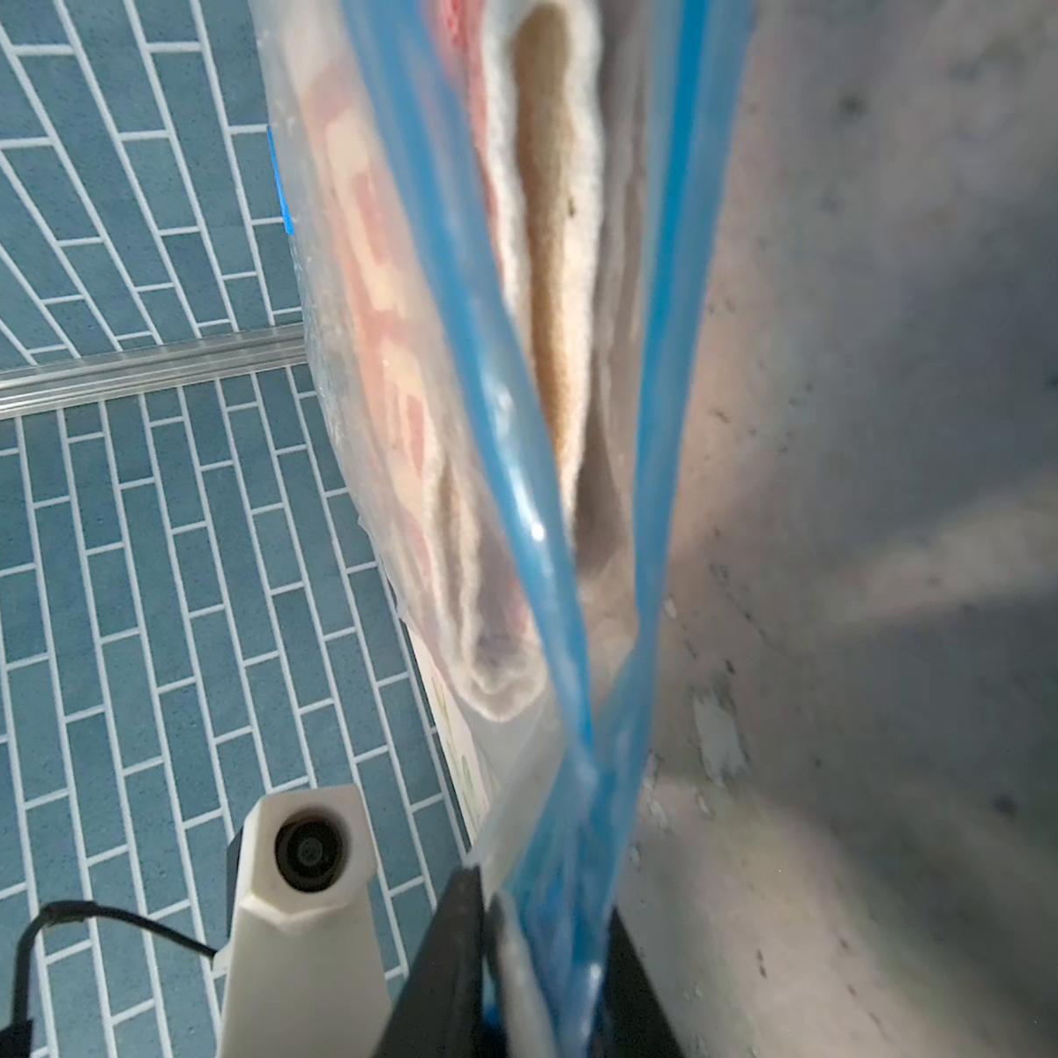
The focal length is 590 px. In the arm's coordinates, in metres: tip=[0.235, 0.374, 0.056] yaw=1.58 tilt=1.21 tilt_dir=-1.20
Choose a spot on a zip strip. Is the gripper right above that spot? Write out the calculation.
Zip strip: pixel (543, 970)
Going straight down, the gripper lands at: (740, 785)
Offset right in the picture ≈ 0.013 m (measured in the arm's xy plane; from this camera angle, the point appears left of the landing spot)
Offset up in the picture ≈ 0.014 m (measured in the arm's xy plane; from this camera angle, the point appears below the landing spot)
Picture right, in the arm's axes = (cos(yaw), sin(yaw)) = (cos(1.58), sin(1.58)) = (-0.009, 1.000)
Picture up, in the arm's axes = (-sin(yaw), cos(yaw)) = (-1.000, -0.009)
Move = offset right × picture right + offset up × picture up = 0.013 × (-0.009, 1.000) + 0.014 × (-1.000, -0.009) = (-0.014, 0.013) m
Goal = tip + move = (0.235, 0.374) + (-0.014, 0.013) = (0.221, 0.387) m
Length of the move = √((-0.014)² + 0.013²) = 0.019 m
Lined up (within 0.02 m)? 0.019 < 0.02, so yes
